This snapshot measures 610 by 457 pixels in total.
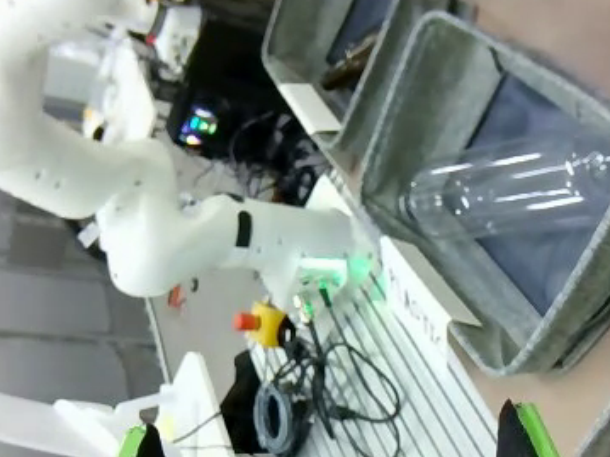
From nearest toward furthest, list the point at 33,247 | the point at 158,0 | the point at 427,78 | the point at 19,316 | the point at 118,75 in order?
the point at 427,78, the point at 158,0, the point at 118,75, the point at 19,316, the point at 33,247

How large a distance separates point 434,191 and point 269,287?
465mm

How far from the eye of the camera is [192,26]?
6.221 ft

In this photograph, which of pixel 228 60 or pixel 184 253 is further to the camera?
pixel 228 60

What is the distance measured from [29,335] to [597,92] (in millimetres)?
4157

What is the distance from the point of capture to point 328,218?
103.7 cm

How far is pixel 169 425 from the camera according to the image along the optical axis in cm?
130.1

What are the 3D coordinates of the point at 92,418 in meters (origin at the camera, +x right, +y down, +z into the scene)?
(-0.422, 0.370, 1.138)

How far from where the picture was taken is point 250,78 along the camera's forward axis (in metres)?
2.236

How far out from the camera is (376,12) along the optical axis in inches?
32.33

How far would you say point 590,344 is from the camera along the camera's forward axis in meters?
0.474

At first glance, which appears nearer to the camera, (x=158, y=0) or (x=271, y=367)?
(x=271, y=367)

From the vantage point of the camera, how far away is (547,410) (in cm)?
50.3

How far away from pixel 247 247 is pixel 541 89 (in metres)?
0.543

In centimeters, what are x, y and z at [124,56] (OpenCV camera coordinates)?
(-71.8, -69.7, 236.3)

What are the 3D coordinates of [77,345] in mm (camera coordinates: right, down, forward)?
(-1619, 810, 4146)

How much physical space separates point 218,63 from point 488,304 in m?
1.733

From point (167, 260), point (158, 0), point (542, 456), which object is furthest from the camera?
point (158, 0)

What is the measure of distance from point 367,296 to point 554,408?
0.499 metres

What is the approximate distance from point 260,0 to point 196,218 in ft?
4.977

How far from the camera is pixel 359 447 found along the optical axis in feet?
3.046

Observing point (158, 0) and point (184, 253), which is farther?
point (158, 0)

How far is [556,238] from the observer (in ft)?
1.722
